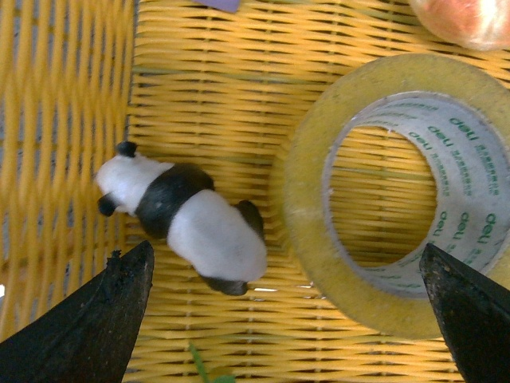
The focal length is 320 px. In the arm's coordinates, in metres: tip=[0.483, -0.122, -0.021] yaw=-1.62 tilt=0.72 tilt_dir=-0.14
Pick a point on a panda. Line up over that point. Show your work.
Panda: at (176, 203)
Spot straight below the gripper: (271, 255)
Gap right in the image ~ -0.038 m
Gap up in the image ~ 0.018 m
Image right, in the arm's axes = (cos(yaw), sin(yaw)) = (cos(-1.62), sin(-1.62)) = (-0.049, -0.999)
Image up, in the arm's axes = (-sin(yaw), cos(yaw)) = (0.999, -0.049)
Move = gap right * image right + gap up * image up = -0.038 * (-0.049, -0.999) + 0.018 * (0.999, -0.049) = (0.020, 0.037) m
Target = tip + move = (0.483, -0.122) + (0.020, 0.037) = (0.503, -0.085) m
Length of the move = sqrt(0.020**2 + 0.037**2) = 0.042 m
Lined up to begin with (within 0.02 m)? 0.042 >= 0.02, so no
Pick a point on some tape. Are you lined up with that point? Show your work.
Tape: at (436, 100)
Spot straight below the gripper: (271, 255)
Gap right in the image ~ 0.062 m
Gap up in the image ~ 0.061 m
Image right, in the arm's axes = (cos(yaw), sin(yaw)) = (cos(-1.62), sin(-1.62)) = (-0.049, -0.999)
Image up, in the arm's axes = (-sin(yaw), cos(yaw)) = (0.999, -0.049)
Move = gap right * image right + gap up * image up = 0.062 * (-0.049, -0.999) + 0.061 * (0.999, -0.049) = (0.058, -0.065) m
Target = tip + move = (0.483, -0.122) + (0.058, -0.065) = (0.541, -0.187) m
Length of the move = sqrt(0.058**2 + (-0.065)**2) = 0.087 m
Lined up (within 0.02 m)? 0.087 >= 0.02, so no
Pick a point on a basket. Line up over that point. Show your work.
Basket: at (213, 88)
Spot straight below the gripper: (271, 255)
Gap right in the image ~ -0.028 m
Gap up in the image ~ 0.085 m
Image right, in the arm's axes = (cos(yaw), sin(yaw)) = (cos(-1.62), sin(-1.62)) = (-0.049, -0.999)
Image up, in the arm's axes = (-sin(yaw), cos(yaw)) = (0.999, -0.049)
Move = gap right * image right + gap up * image up = -0.028 * (-0.049, -0.999) + 0.085 * (0.999, -0.049) = (0.086, 0.024) m
Target = tip + move = (0.483, -0.122) + (0.086, 0.024) = (0.569, -0.098) m
Length of the move = sqrt(0.086**2 + 0.024**2) = 0.089 m
Lined up to begin with (within 0.02 m)? 0.089 >= 0.02, so no
